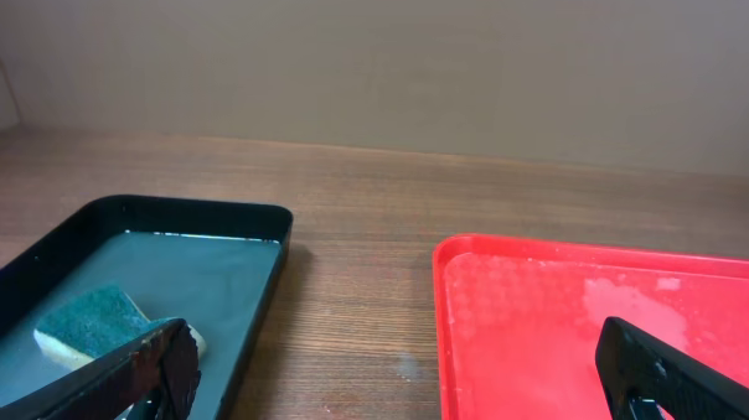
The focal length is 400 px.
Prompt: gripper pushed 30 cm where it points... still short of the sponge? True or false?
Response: False.

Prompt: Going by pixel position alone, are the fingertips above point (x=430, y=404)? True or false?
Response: True.

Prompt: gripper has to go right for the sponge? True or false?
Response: False.

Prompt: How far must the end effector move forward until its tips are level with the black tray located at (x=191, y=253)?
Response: Approx. 23.5 cm.

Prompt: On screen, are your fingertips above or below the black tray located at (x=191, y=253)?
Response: Below.

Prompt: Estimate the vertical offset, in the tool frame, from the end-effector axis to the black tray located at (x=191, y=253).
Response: 13.4 cm down.

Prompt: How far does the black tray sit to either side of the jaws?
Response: 18.8 cm left.

